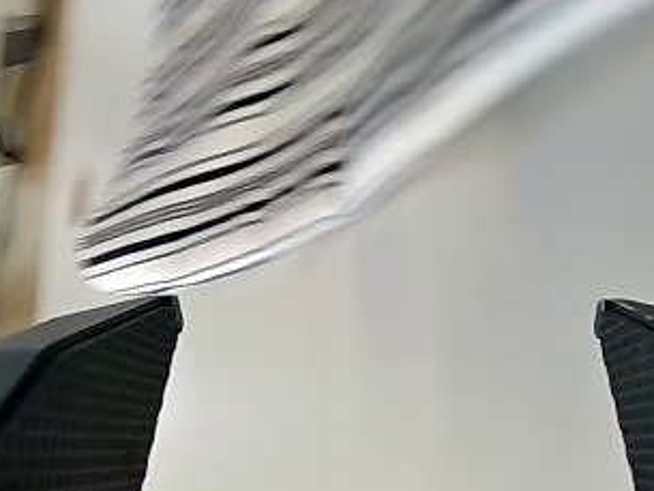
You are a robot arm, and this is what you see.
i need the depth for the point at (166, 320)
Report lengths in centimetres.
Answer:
Roughly 10.0 centimetres from the viewpoint.
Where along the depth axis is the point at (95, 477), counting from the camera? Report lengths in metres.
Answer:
It's 0.077 metres away.
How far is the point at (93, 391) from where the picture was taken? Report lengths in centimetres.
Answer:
It's 7.7 centimetres away.
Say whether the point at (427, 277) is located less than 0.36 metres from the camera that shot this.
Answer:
yes
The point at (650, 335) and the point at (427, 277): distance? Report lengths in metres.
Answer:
~0.092 metres
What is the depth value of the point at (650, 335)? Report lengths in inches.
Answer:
It's 3.0 inches away.
